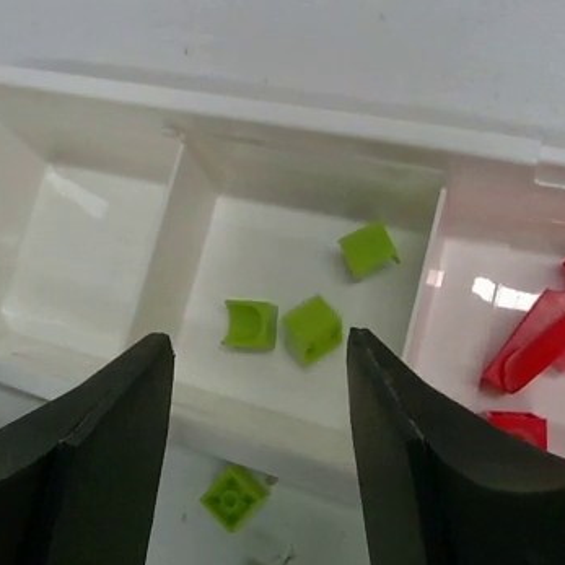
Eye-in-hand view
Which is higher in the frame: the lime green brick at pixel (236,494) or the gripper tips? The gripper tips.
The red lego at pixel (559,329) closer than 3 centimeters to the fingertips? No.
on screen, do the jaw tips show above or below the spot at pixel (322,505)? Above.
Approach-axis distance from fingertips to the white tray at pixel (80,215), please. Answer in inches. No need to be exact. 4
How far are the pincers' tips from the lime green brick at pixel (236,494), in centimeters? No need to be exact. 9
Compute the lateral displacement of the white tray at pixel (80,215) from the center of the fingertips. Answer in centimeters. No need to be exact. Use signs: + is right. -8
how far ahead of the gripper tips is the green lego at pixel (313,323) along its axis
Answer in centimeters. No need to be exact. 4
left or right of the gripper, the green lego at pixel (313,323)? right
